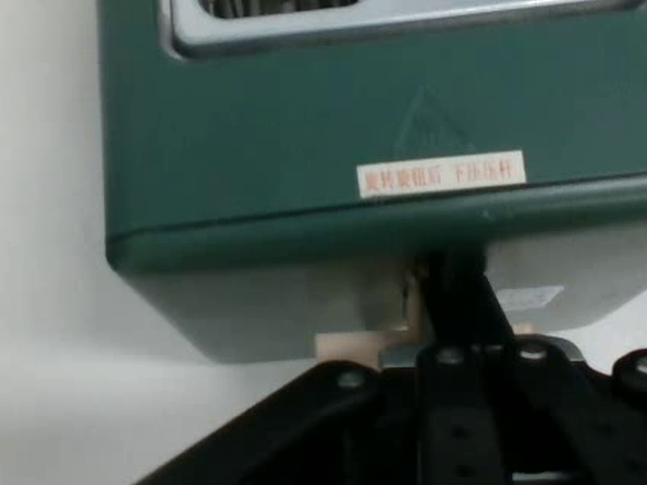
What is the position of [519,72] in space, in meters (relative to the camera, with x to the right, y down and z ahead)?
(0.034, -0.029, 0.160)

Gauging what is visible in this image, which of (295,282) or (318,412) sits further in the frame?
(295,282)

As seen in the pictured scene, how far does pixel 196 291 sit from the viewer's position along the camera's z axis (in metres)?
0.176

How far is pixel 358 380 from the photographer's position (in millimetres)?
145

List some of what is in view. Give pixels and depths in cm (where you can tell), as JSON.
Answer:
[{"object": "beige lever", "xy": [361, 341]}, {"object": "small red-and-white label", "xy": [442, 176], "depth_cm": 15.6}]

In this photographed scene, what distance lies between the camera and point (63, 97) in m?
0.341

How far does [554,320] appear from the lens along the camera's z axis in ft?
0.868

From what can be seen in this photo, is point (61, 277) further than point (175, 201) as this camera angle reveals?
Yes

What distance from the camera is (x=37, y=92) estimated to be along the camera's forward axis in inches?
13.45

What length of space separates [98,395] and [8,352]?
0.035m

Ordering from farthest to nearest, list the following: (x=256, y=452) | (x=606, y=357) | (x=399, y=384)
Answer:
(x=606, y=357), (x=399, y=384), (x=256, y=452)

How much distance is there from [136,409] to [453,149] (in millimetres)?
183

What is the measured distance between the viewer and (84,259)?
1.052ft

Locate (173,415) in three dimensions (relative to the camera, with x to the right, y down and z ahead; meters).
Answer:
(-0.049, 0.057, 0.303)

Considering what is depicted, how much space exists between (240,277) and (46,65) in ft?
0.693

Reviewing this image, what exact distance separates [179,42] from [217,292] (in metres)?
0.049

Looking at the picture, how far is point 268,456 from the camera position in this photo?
0.125 m

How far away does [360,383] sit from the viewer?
144 millimetres
